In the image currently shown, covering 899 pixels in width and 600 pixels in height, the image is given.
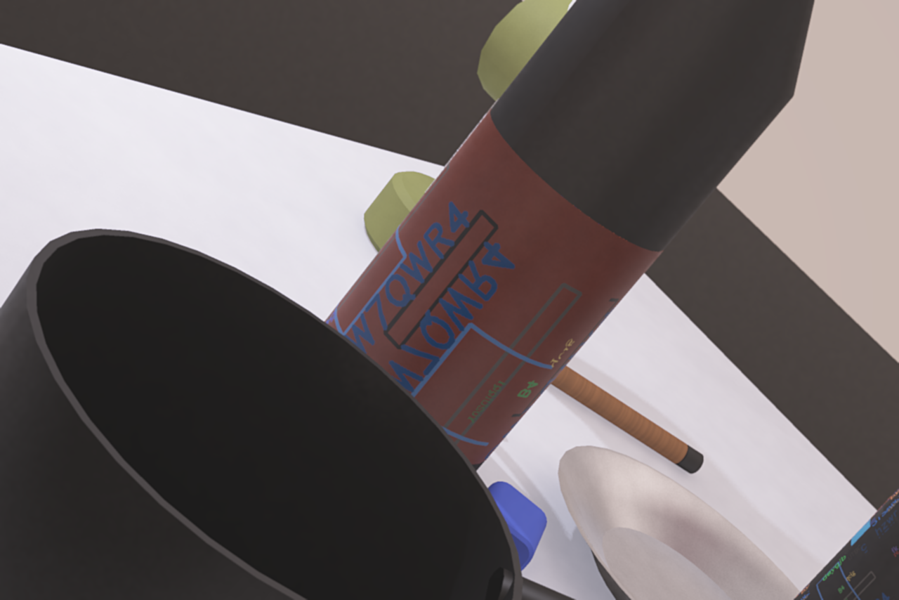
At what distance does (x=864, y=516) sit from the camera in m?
1.21

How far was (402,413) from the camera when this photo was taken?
0.60m

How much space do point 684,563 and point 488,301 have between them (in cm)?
27.3

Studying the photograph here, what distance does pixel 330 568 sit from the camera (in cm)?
60.6

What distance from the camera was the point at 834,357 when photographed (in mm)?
4734

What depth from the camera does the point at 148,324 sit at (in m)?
0.58

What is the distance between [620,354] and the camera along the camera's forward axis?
1.14 meters

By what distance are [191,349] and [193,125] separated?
0.39 meters

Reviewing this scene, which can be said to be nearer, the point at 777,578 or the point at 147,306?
the point at 147,306

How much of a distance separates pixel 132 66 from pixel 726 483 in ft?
7.00

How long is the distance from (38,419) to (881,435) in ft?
13.43

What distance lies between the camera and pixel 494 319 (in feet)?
2.28

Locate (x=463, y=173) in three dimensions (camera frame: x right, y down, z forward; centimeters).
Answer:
(0.6, -4.9, 70.2)

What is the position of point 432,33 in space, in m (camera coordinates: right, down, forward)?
(-0.043, -0.692, 4.732)

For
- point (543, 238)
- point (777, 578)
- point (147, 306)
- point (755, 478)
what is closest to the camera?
point (147, 306)

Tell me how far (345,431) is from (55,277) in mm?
117

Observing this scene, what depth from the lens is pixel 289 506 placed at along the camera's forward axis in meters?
0.61

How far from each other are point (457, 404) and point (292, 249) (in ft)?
0.77

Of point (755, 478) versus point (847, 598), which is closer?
point (847, 598)

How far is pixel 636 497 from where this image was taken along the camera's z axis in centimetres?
91.7

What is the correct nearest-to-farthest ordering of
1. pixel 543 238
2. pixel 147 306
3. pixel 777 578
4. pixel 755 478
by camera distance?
pixel 147 306
pixel 543 238
pixel 777 578
pixel 755 478

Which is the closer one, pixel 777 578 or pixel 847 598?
pixel 847 598

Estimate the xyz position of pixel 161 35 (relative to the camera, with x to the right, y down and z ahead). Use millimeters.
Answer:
(-515, -473, 3262)
